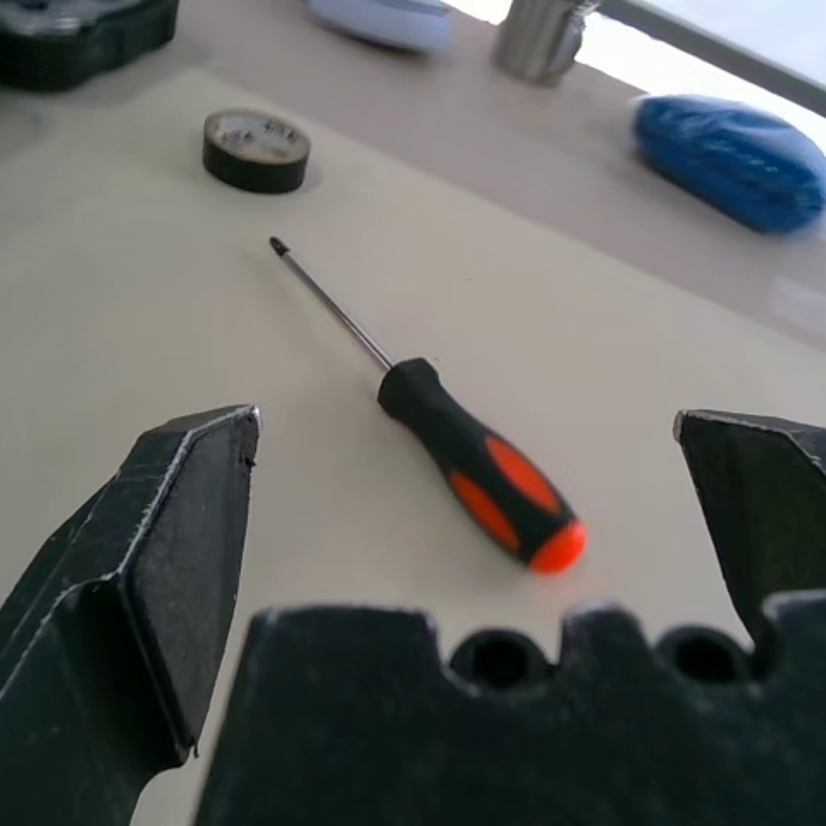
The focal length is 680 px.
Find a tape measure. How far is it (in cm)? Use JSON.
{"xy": [255, 154], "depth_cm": 33.7}
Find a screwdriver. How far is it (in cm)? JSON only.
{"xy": [511, 499], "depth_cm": 21.7}
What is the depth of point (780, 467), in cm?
7.7
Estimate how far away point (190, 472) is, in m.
0.073
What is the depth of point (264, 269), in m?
0.299
